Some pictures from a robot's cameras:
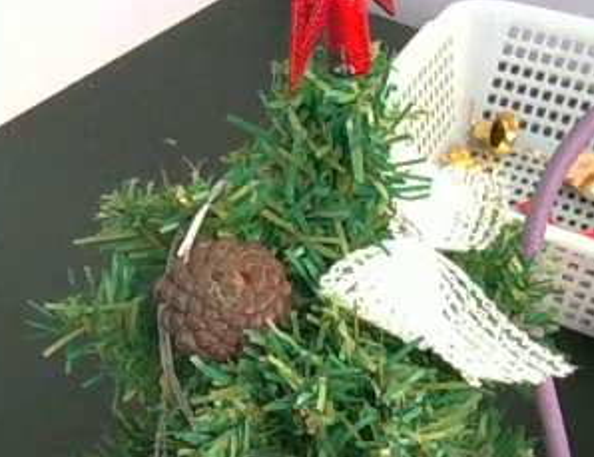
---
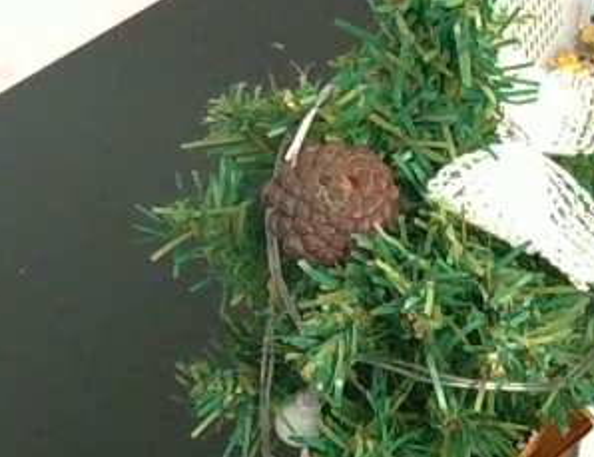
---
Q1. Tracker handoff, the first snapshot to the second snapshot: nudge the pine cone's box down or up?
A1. up

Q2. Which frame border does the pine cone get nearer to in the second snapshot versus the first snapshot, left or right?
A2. right

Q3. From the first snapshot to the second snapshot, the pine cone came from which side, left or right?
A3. left

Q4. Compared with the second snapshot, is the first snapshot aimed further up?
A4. yes

